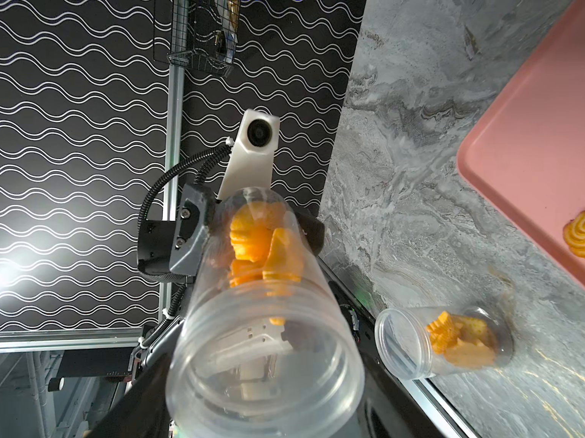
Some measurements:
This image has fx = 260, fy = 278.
Input: With sorted(objs, key=lambda o: -o.x), would the lid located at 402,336 appear after or before a detection at the image's centre column?
Output: before
Input: To slide the lid away from the centre of the photo, which side of it should I push, left or right?
Output: left
Input: Say the pink tray located at 549,156 is blown leftward. Does it drift toward the middle or the edge of the image?
Output: the middle
